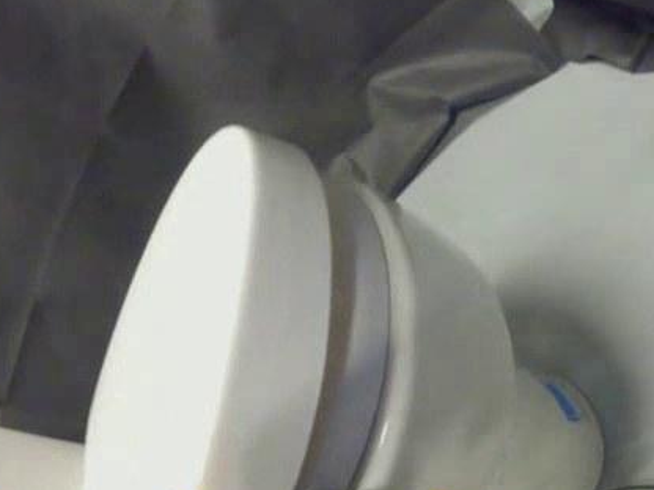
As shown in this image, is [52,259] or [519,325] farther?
[52,259]

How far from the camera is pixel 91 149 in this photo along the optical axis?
2.850 feet

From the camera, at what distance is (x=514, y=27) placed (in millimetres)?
827

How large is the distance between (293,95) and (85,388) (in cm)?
88.4

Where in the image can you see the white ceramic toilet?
[459,393]

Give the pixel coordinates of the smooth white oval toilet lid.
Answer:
(209, 343)

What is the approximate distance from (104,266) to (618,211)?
92.3 cm

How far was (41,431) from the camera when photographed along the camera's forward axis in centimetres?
103.0

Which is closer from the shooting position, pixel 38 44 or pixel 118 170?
pixel 38 44

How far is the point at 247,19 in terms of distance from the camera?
2.782 feet

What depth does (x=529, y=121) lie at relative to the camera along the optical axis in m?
0.828

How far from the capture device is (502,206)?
0.775 metres

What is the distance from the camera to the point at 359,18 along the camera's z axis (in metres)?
0.869

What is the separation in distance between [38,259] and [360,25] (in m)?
0.813

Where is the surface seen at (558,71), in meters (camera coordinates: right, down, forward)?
(0.425, -0.382, 0.819)

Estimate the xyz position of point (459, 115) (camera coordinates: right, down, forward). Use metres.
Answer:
(0.283, -0.326, 1.036)

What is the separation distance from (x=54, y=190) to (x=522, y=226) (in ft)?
2.702

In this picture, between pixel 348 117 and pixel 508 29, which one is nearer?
pixel 508 29

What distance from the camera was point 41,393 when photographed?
100.0 centimetres
